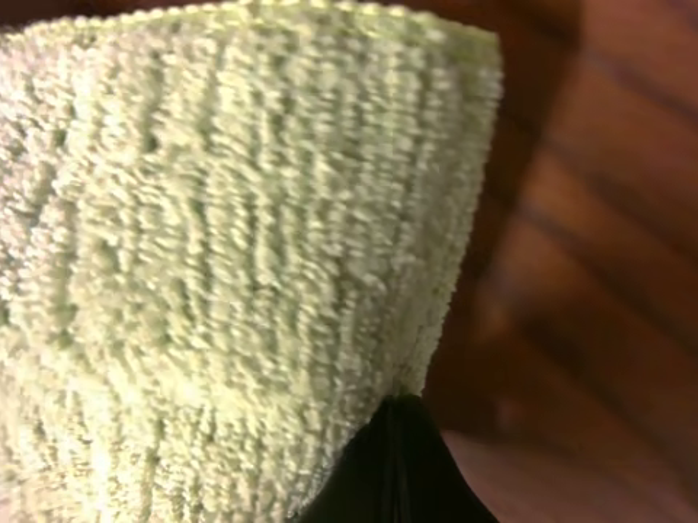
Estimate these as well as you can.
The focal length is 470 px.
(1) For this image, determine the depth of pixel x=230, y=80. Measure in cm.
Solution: 9.1 centimetres
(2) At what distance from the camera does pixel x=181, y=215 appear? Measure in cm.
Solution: 9.7 centimetres
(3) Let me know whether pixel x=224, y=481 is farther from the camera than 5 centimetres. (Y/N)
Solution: Y
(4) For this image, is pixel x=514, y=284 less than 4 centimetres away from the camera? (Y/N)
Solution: N
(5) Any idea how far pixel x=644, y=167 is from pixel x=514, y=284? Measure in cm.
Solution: 3.0 centimetres
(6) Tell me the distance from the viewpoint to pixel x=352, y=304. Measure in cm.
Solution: 9.1 centimetres
